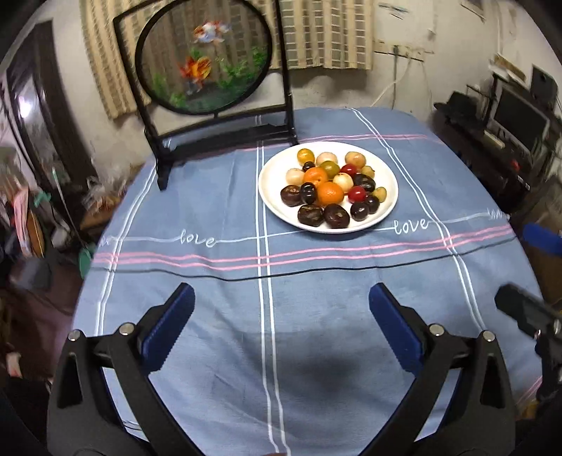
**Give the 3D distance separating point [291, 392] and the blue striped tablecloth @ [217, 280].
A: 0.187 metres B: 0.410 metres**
A

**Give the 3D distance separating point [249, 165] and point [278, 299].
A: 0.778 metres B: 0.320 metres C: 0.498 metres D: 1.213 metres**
B

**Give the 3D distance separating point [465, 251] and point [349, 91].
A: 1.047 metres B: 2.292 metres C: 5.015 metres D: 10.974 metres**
A

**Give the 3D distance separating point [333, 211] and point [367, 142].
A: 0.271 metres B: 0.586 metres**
A

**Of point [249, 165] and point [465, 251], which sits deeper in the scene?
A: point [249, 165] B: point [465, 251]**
A

